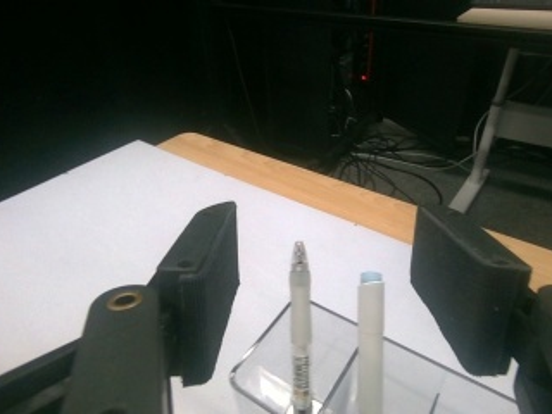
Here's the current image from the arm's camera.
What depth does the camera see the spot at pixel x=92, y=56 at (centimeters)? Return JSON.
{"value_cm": 104.9}
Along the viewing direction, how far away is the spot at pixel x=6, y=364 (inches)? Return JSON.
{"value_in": 11.7}
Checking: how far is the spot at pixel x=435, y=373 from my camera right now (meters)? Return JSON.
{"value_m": 0.173}
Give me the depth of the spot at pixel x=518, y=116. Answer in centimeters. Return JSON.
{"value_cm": 142.4}
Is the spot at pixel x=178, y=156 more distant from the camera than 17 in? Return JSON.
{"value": true}
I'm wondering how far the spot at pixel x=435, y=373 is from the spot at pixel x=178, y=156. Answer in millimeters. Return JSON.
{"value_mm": 483}
